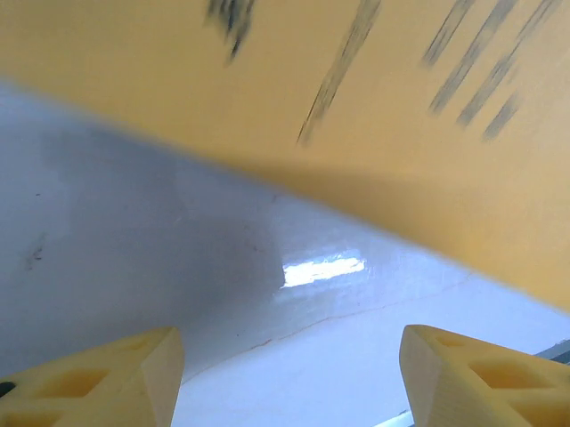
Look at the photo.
Out of the spot at pixel (313, 279) and the spot at pixel (114, 270), which is closer in?
Answer: The spot at pixel (114, 270)
The book at (312, 71) — depth? Give it in mm. No need to be exact.
Answer: 62 mm
Quick one: depth of the spot at pixel (386, 138)? Give it in mm. No need to be exact.
Answer: 70 mm
Between the spot at pixel (543, 344) and the book at (312, 71), what's the distance? Give it in mm. No need to be exact.
Answer: 209 mm
